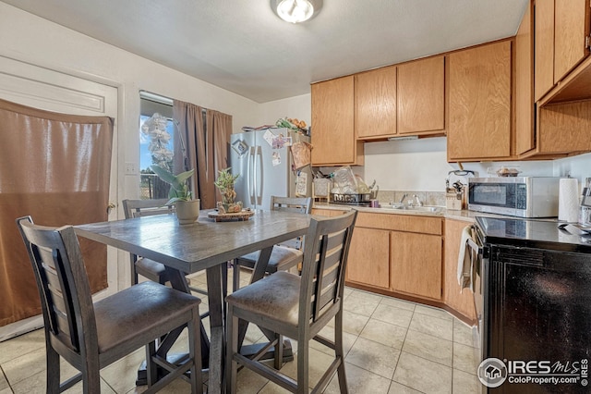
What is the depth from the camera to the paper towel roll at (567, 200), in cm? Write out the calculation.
Edges: (569, 177), (568, 222)
Real size parallel to the image plane ~ 27.4 cm
Size in pixels = sqrt((569 - 568)**2 + (222 - 177)**2) = 45 px
Focal length ~ 260 px
Depth = focal length * real size / size in pixels = 260 * 27.4 / 45 = 158.3 cm
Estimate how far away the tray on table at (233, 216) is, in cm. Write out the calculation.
Edges: (207, 216), (253, 214)
Real size parallel to the image plane ~ 29.2 cm
Size in pixels = sqrt((253 - 207)**2 + (216 - 214)**2) = 46 px
Depth = focal length * real size / size in pixels = 260 * 29.2 / 46 = 165.0 cm
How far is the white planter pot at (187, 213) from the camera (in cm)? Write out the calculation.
Edges: (186, 200), (186, 224)
Real size parallel to the image plane ~ 14.0 cm
Size in pixels = 224 - 200 = 24 px
Depth = focal length * real size / size in pixels = 260 * 14.0 / 24 = 151.7 cm
